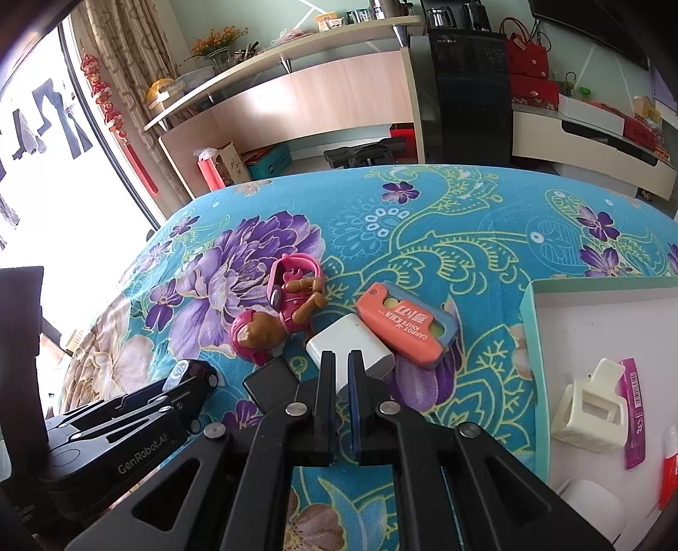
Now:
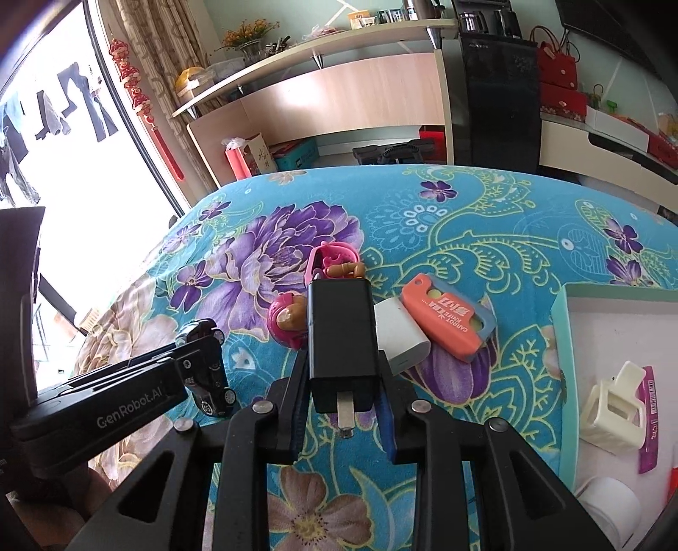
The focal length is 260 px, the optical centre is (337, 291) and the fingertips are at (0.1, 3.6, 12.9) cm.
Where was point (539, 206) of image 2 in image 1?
[506, 200]
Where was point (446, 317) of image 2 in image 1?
[404, 326]
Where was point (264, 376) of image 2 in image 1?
[233, 392]
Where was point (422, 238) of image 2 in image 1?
[383, 243]
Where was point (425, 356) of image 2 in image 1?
[391, 368]
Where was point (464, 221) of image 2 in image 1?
[427, 221]
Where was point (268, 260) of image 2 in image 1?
[233, 275]
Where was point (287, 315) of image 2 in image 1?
[245, 334]
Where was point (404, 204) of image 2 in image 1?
[366, 209]
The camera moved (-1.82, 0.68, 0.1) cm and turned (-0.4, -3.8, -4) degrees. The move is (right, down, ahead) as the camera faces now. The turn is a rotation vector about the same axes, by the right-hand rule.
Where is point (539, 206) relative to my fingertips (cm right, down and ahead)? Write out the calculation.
In image 1: (506, 200)
Lens distortion: too large to triangulate
Depth ~ 21.2 cm
Right of the camera ~ 22.3 cm
Down from the camera ~ -9.5 cm
From the fingertips = (right, down, depth) - fingertips = (22.3, -9.5, 21.2) - (0.1, 3.6, 12.9) = (22.2, -13.1, 8.3) cm
Between the fingers? no
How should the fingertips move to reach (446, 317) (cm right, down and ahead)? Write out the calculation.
In image 1: (404, 326)
Lens distortion: too large to triangulate
Depth ~ 15.7 cm
Right of the camera ~ 7.0 cm
Down from the camera ~ 1.7 cm
From the fingertips = (right, down, depth) - fingertips = (7.0, 1.7, 15.7) - (0.1, 3.6, 12.9) = (6.9, -1.9, 2.8) cm
Between the fingers? no
